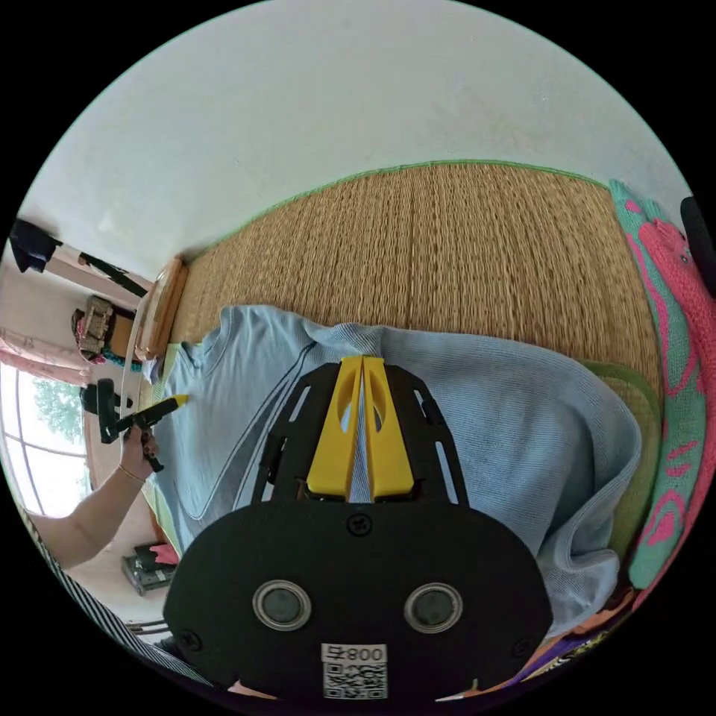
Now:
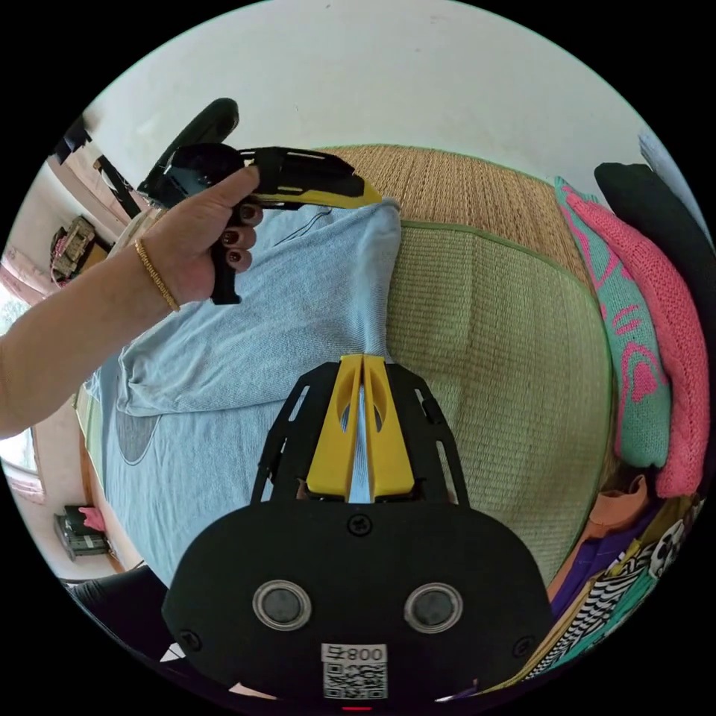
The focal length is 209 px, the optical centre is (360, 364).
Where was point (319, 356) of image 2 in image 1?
hidden
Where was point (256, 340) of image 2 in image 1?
hidden
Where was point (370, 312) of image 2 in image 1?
hidden
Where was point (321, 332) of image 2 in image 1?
hidden
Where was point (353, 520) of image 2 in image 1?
on the gripper
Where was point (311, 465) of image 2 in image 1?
on the gripper
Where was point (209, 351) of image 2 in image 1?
hidden
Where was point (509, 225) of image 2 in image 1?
[570, 311]
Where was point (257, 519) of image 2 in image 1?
on the gripper
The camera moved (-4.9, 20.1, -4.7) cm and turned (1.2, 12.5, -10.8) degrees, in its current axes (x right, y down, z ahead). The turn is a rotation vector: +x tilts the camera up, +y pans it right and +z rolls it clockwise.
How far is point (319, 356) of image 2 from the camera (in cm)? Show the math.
In image 1: hidden, so can't triangulate
Depth by eye ≈ 20.9 cm
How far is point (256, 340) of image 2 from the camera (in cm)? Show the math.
In image 1: hidden, so can't triangulate
Depth by eye ≈ 23.0 cm
